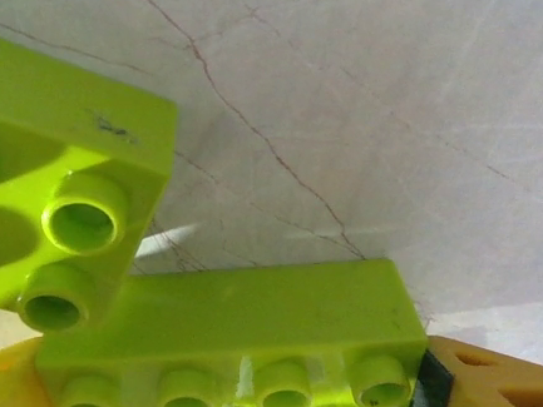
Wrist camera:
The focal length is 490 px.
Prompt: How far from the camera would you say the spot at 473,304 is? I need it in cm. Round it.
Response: 11 cm

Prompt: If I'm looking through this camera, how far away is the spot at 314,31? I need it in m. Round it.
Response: 0.07 m

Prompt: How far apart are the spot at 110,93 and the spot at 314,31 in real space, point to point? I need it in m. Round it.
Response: 0.03 m

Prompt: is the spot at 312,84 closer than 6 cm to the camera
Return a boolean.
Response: False

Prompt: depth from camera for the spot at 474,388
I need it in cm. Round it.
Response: 7 cm

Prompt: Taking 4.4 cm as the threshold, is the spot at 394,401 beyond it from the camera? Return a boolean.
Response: True

